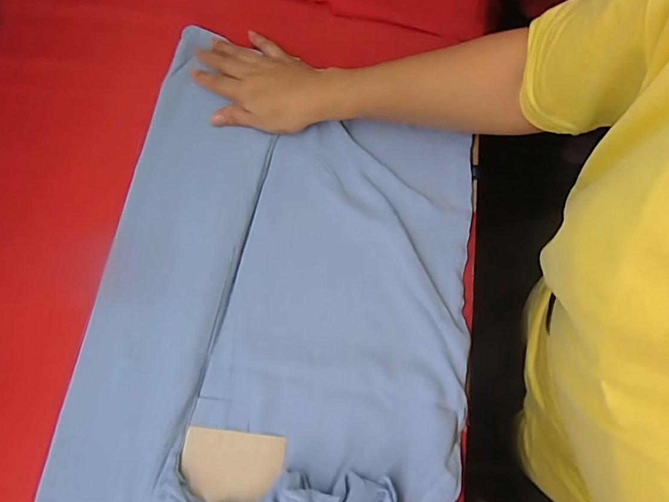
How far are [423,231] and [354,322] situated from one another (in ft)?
0.36

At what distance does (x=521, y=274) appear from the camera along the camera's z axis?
1148mm

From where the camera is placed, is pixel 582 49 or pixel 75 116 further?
pixel 75 116

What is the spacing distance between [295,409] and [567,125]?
323mm

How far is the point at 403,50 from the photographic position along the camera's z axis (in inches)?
19.74

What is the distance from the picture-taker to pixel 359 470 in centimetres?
38.7

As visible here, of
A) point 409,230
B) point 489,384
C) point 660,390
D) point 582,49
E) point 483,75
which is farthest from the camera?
point 489,384

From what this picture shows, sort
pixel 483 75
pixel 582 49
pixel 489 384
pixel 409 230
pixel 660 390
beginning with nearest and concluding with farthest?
pixel 660 390, pixel 582 49, pixel 483 75, pixel 409 230, pixel 489 384

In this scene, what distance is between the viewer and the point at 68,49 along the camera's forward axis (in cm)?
54.0

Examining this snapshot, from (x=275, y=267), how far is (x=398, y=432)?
0.18 m

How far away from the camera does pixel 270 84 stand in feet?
1.46

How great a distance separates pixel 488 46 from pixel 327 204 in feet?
0.66

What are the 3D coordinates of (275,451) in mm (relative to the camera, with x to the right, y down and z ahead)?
(-50, 172, 394)

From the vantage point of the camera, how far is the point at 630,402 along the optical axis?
20.9cm

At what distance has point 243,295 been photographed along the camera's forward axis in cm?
42.4

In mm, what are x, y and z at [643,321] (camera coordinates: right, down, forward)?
(139, 32, 197)

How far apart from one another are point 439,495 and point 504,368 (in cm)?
84.5

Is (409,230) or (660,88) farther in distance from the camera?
(409,230)

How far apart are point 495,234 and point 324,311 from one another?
85.2 cm

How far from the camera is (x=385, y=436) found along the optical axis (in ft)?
1.29

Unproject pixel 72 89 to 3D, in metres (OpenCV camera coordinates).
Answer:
(-0.306, -0.189, 0.530)

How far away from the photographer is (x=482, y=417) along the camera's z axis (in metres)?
1.11
